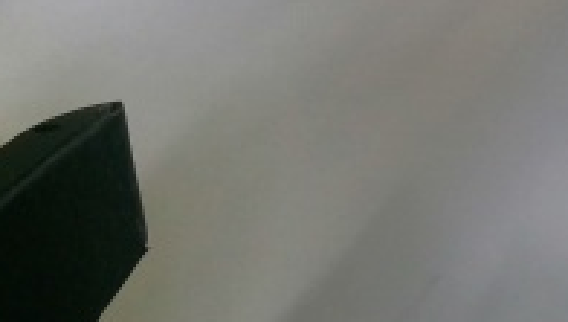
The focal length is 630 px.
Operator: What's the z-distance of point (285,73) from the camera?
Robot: That's 16.4cm.
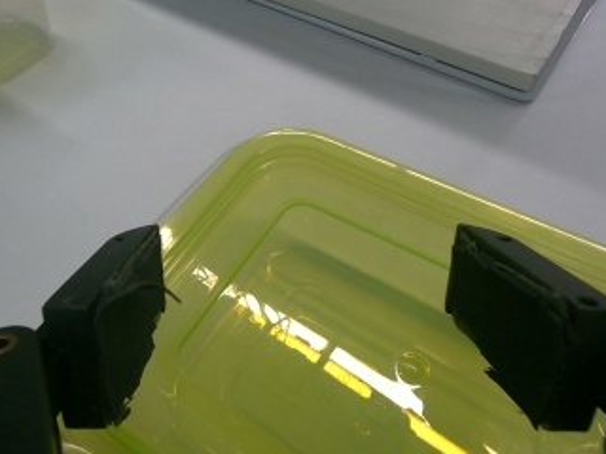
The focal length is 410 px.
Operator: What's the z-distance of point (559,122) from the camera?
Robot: That's 22.0cm.
